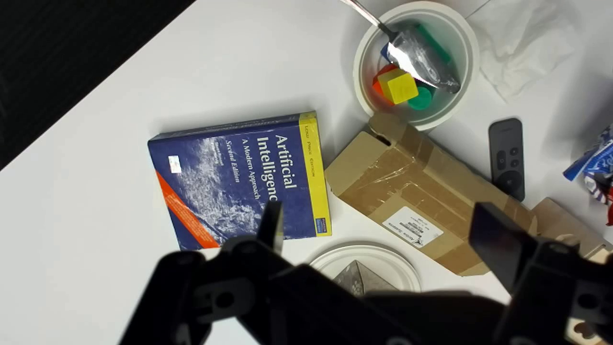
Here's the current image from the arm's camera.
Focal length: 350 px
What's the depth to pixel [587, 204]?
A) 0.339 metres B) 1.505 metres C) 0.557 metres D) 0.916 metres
C) 0.557 metres
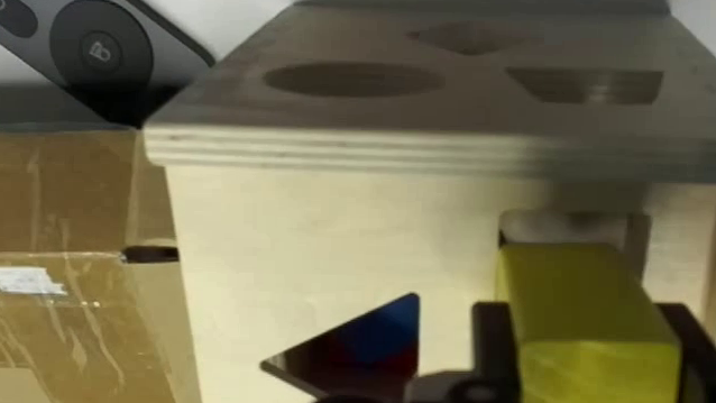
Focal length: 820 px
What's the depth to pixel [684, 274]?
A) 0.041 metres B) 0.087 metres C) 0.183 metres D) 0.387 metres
C) 0.183 metres
